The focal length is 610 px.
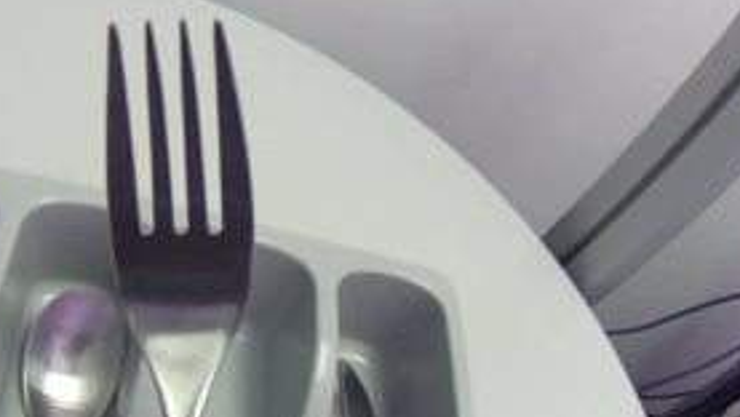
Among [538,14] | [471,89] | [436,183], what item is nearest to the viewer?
[436,183]

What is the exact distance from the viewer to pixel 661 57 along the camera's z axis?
24.42 inches

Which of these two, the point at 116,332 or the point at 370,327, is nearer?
the point at 116,332

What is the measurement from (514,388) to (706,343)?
2.546 ft

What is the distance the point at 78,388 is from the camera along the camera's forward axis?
210mm

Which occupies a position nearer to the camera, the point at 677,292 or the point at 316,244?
the point at 316,244

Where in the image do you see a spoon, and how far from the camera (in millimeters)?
(68, 359), 212 millimeters

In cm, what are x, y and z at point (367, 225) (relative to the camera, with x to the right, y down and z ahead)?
(-0.2, 1.1, 37.4)

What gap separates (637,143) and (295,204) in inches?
10.37

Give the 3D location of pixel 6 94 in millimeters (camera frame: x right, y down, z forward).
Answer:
(-209, -74, 310)

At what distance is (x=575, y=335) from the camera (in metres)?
0.410

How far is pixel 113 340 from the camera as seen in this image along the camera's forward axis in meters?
0.226

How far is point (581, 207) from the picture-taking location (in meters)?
0.473

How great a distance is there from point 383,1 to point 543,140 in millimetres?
267

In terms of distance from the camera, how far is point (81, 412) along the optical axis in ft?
0.683

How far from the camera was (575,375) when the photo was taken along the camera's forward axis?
38.3 cm

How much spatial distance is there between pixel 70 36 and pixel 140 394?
27.3cm

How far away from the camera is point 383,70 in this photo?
605 millimetres
